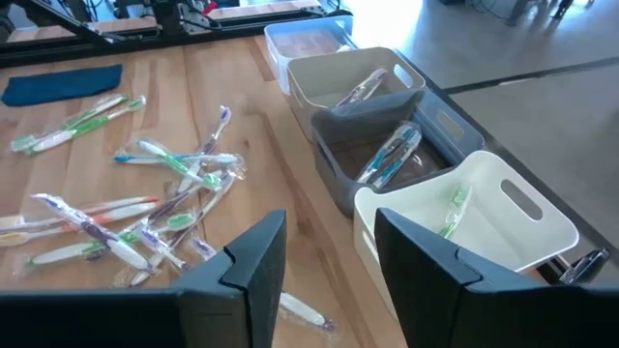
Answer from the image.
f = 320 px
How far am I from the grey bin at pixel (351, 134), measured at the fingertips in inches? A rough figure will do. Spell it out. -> fifteen inches
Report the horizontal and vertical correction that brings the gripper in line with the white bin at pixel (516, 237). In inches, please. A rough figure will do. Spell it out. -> right nine inches and down six inches
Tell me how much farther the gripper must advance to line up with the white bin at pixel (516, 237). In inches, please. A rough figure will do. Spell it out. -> nine inches
